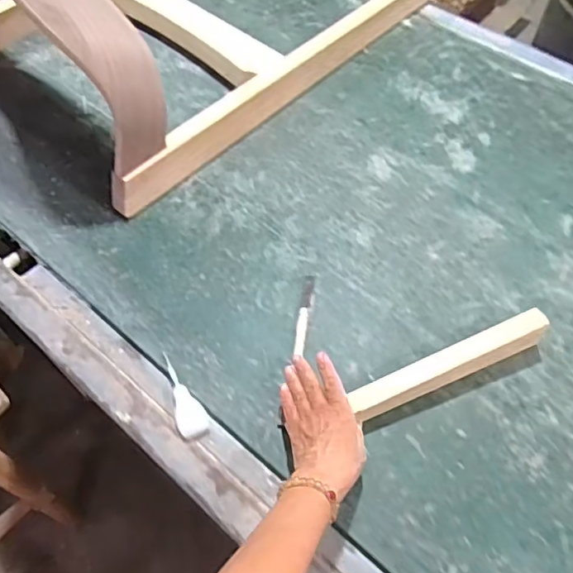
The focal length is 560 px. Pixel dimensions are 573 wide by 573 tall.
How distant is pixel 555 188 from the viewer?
2.705 feet

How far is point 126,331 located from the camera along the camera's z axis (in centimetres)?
70.1

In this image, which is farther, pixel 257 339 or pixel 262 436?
pixel 257 339

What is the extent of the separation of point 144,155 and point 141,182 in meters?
0.038

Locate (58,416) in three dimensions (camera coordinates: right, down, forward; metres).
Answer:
(-0.568, 0.323, 1.357)

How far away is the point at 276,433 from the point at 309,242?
0.276 metres

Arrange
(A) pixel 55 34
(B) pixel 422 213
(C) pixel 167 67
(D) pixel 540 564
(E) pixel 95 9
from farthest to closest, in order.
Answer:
(C) pixel 167 67 → (B) pixel 422 213 → (E) pixel 95 9 → (A) pixel 55 34 → (D) pixel 540 564

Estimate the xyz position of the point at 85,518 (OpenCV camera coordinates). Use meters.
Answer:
(-0.454, 0.525, 1.220)

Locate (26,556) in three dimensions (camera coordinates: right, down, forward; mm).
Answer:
(-548, 568, 1131)

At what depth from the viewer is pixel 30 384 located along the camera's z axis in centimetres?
137.1

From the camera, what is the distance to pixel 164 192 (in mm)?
815

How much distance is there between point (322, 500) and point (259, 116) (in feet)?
1.980

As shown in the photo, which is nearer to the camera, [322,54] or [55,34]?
[55,34]

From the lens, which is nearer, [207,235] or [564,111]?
[207,235]

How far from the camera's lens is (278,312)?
714 millimetres

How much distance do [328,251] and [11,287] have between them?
429 mm

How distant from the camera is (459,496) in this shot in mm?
584

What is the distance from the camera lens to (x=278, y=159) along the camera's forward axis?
0.865 meters

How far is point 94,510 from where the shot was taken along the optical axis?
1234 mm

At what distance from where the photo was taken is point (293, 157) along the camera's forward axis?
86.6 centimetres

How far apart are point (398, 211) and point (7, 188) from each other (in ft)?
1.903

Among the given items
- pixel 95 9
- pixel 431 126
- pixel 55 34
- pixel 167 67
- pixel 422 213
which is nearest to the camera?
pixel 55 34

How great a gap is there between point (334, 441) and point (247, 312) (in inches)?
9.11
